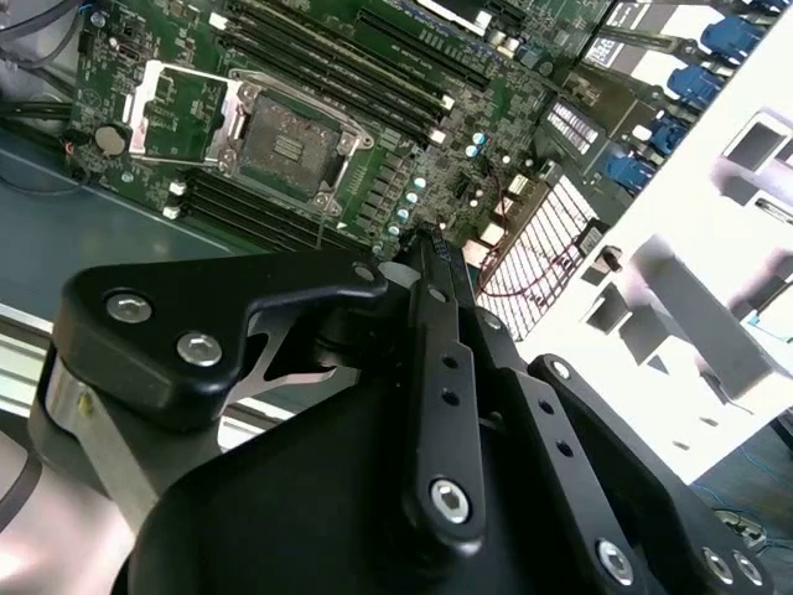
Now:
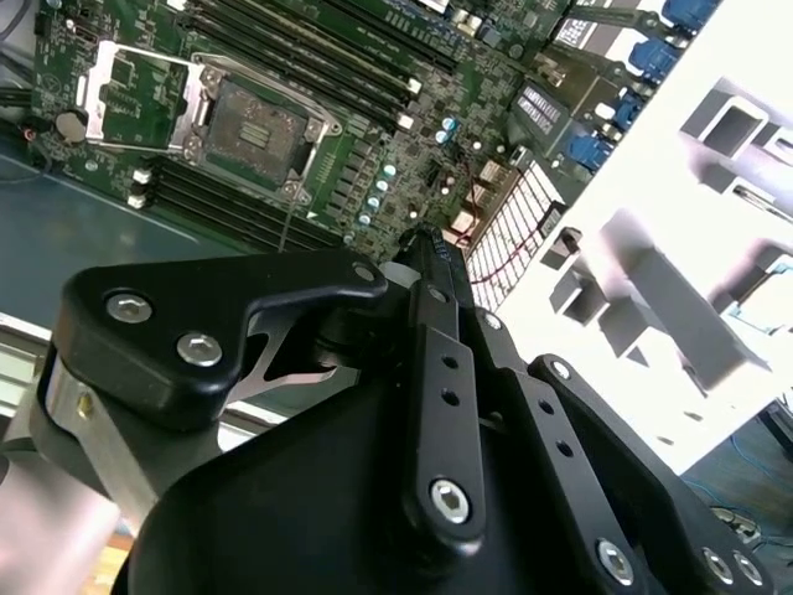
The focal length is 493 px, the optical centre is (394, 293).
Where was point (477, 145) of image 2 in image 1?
[506, 159]
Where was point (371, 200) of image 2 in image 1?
[400, 211]
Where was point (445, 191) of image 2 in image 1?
[474, 203]
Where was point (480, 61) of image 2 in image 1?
[510, 78]
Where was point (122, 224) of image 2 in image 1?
[155, 234]
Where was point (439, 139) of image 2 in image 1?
[469, 153]
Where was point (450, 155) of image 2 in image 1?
[479, 168]
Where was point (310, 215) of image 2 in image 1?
[340, 225]
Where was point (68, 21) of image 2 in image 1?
[112, 39]
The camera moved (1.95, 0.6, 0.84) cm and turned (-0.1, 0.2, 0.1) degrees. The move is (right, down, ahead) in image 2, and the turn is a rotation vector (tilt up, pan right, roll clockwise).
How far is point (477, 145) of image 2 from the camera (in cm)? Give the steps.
In image 1: (506, 159)
Lens distortion: small
With the camera's turn undone = (506, 159) rotated by (0.1, -0.2, -0.1) degrees = (504, 158)
Shift in x = 504 − 477 = 27 px
Pixels from centre = 504 − 394 = 110 px
Depth = (focal length × move right − pixels from centre × move ahead) ÷ shift = (493 × 1.95 − 110 × 0.84) ÷ 27 = (961.35 − 92.4) ÷ 27 = 868.95 ÷ 27 = 32.2 cm
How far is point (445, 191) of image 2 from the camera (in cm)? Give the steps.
In image 1: (474, 203)
Lens distortion: small
With the camera's turn undone = (474, 203) rotated by (0.1, -0.2, -0.1) degrees = (472, 202)
Shift in x = 472 − 445 = 27 px
Pixels from centre = 472 − 394 = 78 px
Depth = (focal length × move right − pixels from centre × move ahead) ÷ shift = (493 × 1.95 − 78 × 0.84) ÷ 27 = (961.35 − 65.52) ÷ 27 = 895.83 ÷ 27 = 33.2 cm
